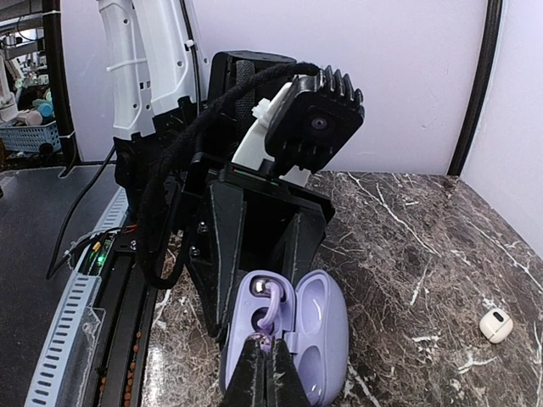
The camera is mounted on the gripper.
Measure how far the surface at <270, 28> and the surface at <105, 281> are from each other.
Answer:
52.8 cm
Compute the norm of the vector from the surface at <280, 146> to the surface at <78, 135>.
Answer:
62.1 cm
Find the distance between the surface at <255, 266> and the camera.
Answer:
19.7 cm
What distance separates the surface at <270, 28> from the camera?
Answer:
50.4 cm
how far away is the surface at <36, 162> from the surface at <477, 203>
Answer:
109.4 cm
